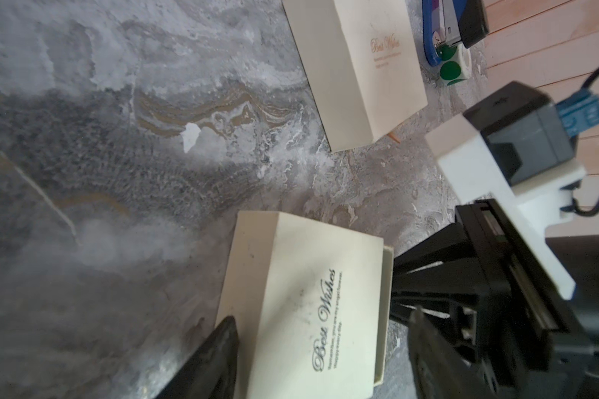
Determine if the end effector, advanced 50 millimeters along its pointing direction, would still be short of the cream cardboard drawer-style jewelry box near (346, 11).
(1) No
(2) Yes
2
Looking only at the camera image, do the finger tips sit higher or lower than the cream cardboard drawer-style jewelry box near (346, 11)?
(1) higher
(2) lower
2
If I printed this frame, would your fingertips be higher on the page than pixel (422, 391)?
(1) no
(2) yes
2
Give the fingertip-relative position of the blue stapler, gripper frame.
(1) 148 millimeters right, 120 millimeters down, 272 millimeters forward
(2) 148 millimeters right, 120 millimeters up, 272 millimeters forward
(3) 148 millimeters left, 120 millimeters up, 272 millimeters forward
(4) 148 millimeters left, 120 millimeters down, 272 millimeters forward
2
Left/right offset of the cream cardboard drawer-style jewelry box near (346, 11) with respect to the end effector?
13 millimeters right
